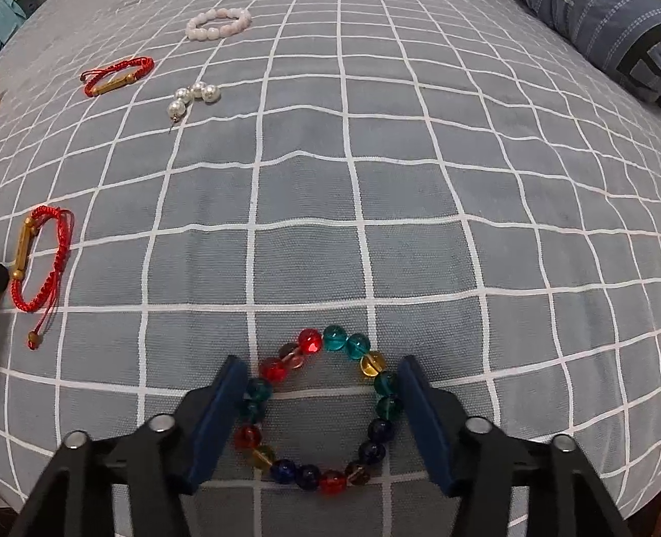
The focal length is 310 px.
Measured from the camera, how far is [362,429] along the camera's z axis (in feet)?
0.35

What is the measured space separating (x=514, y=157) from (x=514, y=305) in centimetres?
9.9

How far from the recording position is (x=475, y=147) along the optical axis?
16.4cm

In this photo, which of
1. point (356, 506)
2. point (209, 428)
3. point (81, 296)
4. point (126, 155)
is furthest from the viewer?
point (126, 155)

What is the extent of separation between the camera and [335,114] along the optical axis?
16.6cm

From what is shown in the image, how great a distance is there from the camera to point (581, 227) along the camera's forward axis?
0.15 metres

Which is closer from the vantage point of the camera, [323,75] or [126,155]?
[126,155]

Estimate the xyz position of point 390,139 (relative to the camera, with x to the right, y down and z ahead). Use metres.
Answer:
(0.033, -0.071, 0.161)

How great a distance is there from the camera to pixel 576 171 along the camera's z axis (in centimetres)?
16.5

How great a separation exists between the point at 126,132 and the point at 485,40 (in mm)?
333

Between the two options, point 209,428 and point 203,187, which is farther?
point 203,187

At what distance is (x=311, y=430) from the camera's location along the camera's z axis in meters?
0.11

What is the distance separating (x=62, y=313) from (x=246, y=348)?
0.331 feet

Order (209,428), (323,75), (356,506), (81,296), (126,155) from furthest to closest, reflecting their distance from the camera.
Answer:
(323,75), (126,155), (81,296), (356,506), (209,428)

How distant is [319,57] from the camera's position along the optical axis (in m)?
0.19

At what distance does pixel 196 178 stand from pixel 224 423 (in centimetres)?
11.8

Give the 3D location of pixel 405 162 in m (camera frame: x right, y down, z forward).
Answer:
(0.039, -0.056, 0.155)

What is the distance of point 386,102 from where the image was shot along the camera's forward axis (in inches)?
6.82

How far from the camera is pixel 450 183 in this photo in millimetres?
151

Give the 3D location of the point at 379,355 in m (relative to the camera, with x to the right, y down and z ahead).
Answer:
(0.019, 0.033, 0.116)

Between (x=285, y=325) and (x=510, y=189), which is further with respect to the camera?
(x=510, y=189)

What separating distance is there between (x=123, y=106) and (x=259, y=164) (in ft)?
0.44

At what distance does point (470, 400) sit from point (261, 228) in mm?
115
